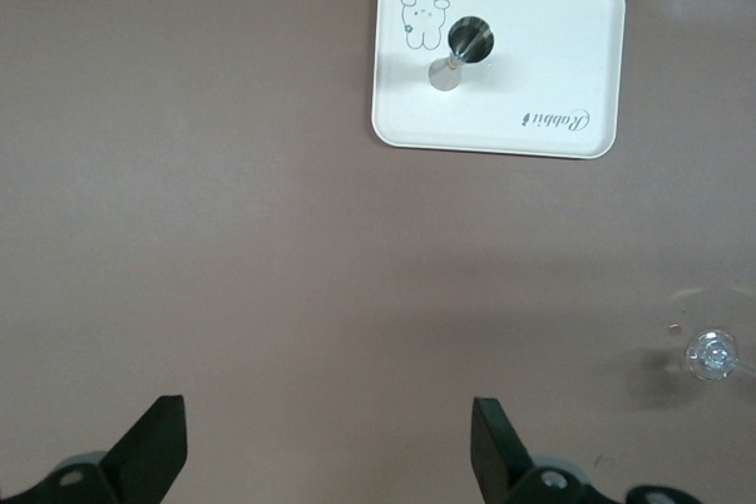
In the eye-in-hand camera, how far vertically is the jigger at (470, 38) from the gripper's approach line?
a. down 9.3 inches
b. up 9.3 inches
b
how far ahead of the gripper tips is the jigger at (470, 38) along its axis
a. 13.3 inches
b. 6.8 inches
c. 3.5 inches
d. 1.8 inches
a
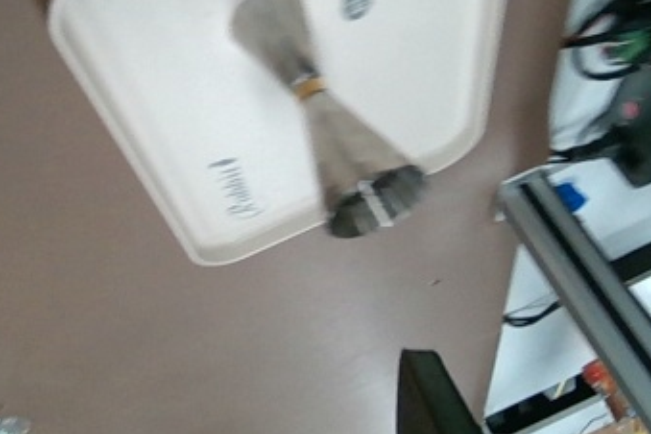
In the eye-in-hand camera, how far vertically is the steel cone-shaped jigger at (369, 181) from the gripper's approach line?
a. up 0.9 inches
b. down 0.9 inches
a
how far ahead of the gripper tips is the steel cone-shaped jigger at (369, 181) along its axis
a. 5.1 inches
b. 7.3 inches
a
